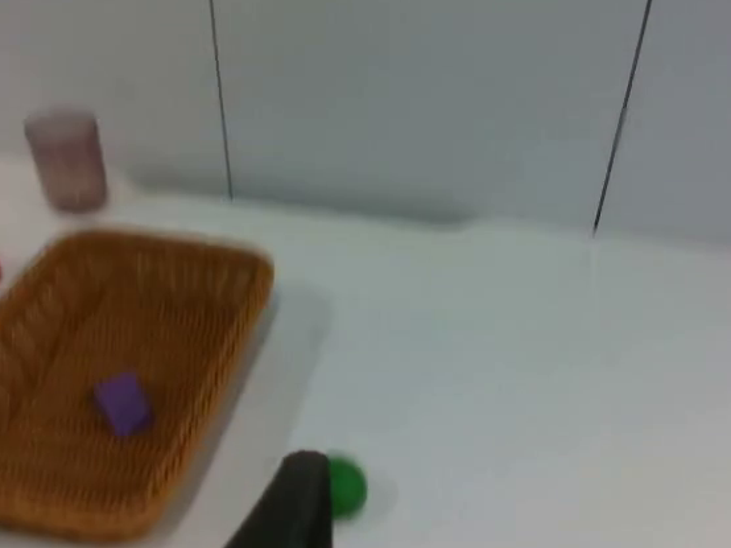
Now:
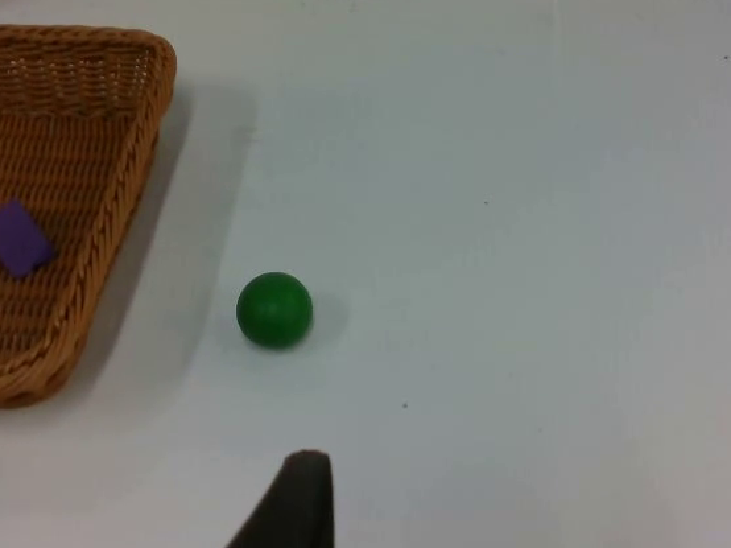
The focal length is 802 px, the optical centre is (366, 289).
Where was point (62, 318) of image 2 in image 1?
[162, 479]
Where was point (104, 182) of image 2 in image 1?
[200, 363]
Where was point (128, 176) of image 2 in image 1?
[227, 363]
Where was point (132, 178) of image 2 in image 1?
[229, 364]
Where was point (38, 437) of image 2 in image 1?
out of view
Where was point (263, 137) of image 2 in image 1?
[335, 337]
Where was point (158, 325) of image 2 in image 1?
[231, 492]
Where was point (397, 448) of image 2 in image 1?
out of view
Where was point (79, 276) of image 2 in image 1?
[179, 444]
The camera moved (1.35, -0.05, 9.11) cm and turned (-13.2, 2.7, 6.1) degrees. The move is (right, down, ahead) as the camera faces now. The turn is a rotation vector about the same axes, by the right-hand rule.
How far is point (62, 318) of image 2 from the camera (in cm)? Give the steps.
Same point in image 1: (162, 479)
Lens distortion: small
With the camera's turn undone = (162, 479) rotated by (13.2, -2.7, -6.1) degrees = (139, 314)
Disparity in x = 139 - 62 = 77 px
Pixels from centre = 139 - 366 = -227 px
Depth = (focal length · move right - pixels from centre · move ahead) / disparity = (802 · 1.35 - (-227) · 9.11) / 77 = (1082.7 - (-2067.97)) / 77 = 3150.67 / 77 = 40.9 cm
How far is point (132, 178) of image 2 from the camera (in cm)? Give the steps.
Same point in image 1: (229, 364)
Lens distortion: small
With the camera's turn undone = (229, 364) rotated by (13.2, -2.7, -6.1) degrees = (188, 195)
Disparity in x = 188 - 132 = 56 px
Pixels from centre = 188 - 366 = -178 px
Depth = (focal length · move right - pixels from centre · move ahead) / disparity = (802 · 1.35 - (-178) · 9.11) / 56 = (1082.7 - (-1621.58)) / 56 = 2704.28 / 56 = 48.3 cm
